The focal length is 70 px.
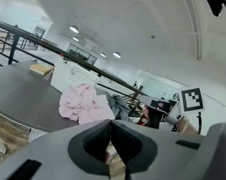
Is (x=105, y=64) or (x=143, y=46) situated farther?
(x=105, y=64)

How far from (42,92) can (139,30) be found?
13.576ft

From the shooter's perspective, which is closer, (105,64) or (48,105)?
(48,105)

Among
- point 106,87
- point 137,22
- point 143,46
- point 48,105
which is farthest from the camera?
point 143,46

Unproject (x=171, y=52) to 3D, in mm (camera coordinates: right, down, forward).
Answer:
(3024, -1882, 2973)

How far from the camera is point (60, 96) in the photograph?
1.466ft

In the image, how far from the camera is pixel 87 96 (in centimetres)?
35.1

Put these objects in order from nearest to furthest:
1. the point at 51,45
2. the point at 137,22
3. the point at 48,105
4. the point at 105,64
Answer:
the point at 48,105 < the point at 51,45 < the point at 137,22 < the point at 105,64

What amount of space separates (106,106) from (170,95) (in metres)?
5.218

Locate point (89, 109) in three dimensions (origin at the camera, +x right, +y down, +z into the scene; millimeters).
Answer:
(-111, 94, 341)

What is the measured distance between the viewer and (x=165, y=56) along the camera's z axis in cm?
327.4

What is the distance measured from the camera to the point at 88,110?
340 mm

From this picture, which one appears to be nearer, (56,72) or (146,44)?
(56,72)

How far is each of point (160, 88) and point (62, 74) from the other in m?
5.470

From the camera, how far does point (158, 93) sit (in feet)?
15.054

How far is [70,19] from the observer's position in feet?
9.972

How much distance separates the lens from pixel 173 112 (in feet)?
0.523

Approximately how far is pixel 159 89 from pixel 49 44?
563.9 centimetres

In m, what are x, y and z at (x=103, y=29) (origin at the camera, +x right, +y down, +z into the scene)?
(-0.592, -3.798, 3.775)

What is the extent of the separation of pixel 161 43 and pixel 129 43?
1.960 meters

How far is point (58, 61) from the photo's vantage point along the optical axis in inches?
15.47

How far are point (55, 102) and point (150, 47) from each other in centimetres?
469.8

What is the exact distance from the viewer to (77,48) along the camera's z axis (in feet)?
17.546
